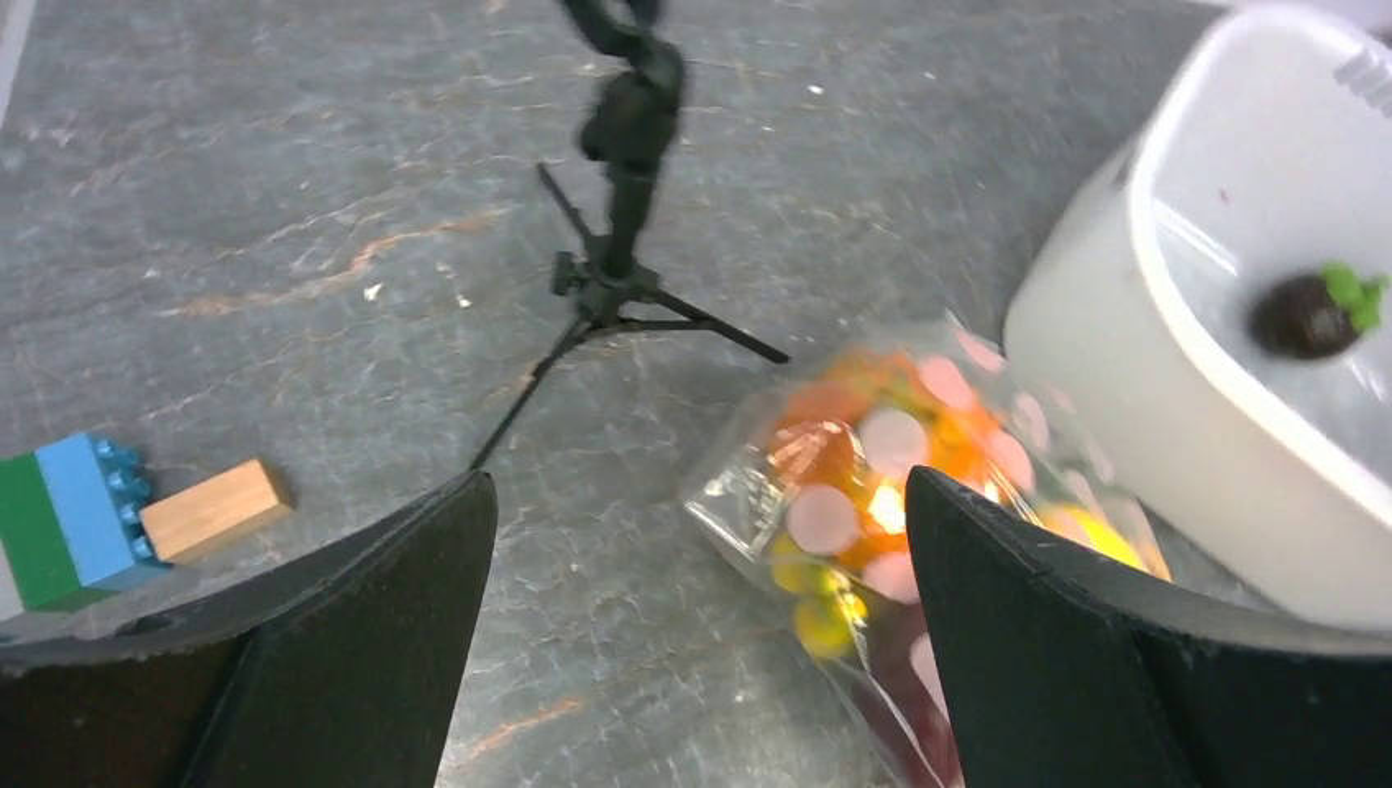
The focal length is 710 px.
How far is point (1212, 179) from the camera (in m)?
0.483
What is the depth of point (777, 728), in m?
0.358
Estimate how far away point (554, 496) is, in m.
0.369
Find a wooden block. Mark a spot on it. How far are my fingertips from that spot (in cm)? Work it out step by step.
Where the fingertips would meet: at (698, 485), depth ≈ 14.9 cm
Wooden block: at (214, 509), depth ≈ 31.0 cm
Ahead = object depth − fingertip depth = 31.0 − 14.9 = 16.1 cm
Right of the fingertips ≈ -21.6 cm
Down from the fingertips ≈ 3.1 cm
Distance = √(ahead² + right² + down²) = √(16.1² + (-21.6)² + 3.1²) = 27.1 cm
